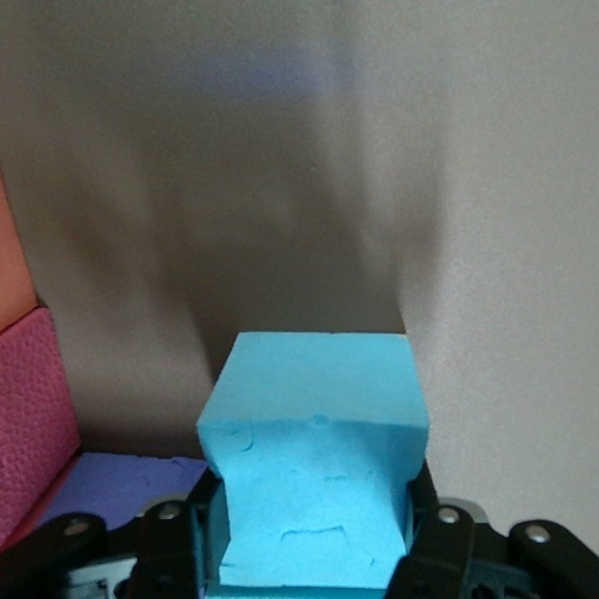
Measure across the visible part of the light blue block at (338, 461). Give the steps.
Actual span ≈ 5.8 cm
Edge pixels: (209, 461), (422, 461)
Span in the image = 422 − 209 = 213 px
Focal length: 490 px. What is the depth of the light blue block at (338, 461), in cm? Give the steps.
Depth = focal length × actual span ÷ span in the image = 490 × 5.8 ÷ 213 = 13.3 cm
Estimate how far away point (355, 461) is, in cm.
13.3
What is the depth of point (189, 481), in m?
0.189
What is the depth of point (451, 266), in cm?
17.0
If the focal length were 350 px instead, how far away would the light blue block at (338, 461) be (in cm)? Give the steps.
Depth = focal length × actual span ÷ span in the image = 350 × 5.8 ÷ 213 = 9.5 cm
